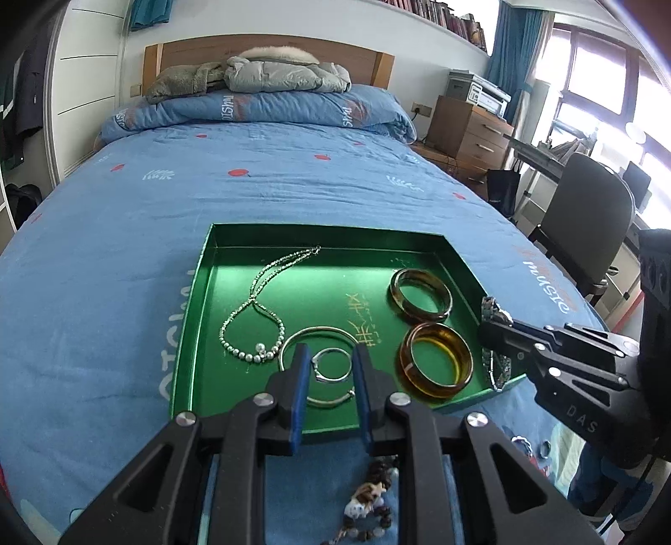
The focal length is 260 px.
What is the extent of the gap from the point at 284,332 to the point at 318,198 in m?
0.278

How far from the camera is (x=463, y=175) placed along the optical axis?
151.6 centimetres

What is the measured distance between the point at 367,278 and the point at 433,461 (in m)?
0.241

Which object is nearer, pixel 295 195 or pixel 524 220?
pixel 295 195

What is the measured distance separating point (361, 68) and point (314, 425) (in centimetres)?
177.9

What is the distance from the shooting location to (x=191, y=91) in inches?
29.34

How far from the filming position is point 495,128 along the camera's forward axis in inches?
50.82

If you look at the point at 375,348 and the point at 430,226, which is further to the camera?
the point at 430,226

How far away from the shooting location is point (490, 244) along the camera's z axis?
0.435 m

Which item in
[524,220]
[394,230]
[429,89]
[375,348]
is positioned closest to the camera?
[375,348]

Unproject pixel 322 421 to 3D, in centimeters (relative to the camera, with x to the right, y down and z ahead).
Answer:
(-0.7, 9.9, 16.5)

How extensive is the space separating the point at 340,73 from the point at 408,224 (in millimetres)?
1093

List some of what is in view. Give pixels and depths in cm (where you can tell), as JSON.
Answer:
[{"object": "large silver bangle", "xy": [294, 344]}, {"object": "green tray", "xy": [201, 294], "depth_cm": 21.3}, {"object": "amber bangle", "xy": [436, 361]}, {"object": "dark bangle", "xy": [422, 296]}, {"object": "silver bead necklace", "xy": [252, 319]}, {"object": "white charm", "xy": [369, 499], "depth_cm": 12.1}]

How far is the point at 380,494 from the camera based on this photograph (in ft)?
0.406

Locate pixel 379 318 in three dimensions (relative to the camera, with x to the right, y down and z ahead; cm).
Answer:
(4.6, 3.5, 24.5)

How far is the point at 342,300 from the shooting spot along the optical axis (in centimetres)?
25.4

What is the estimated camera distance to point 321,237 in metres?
0.298

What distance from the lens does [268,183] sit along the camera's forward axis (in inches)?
17.03
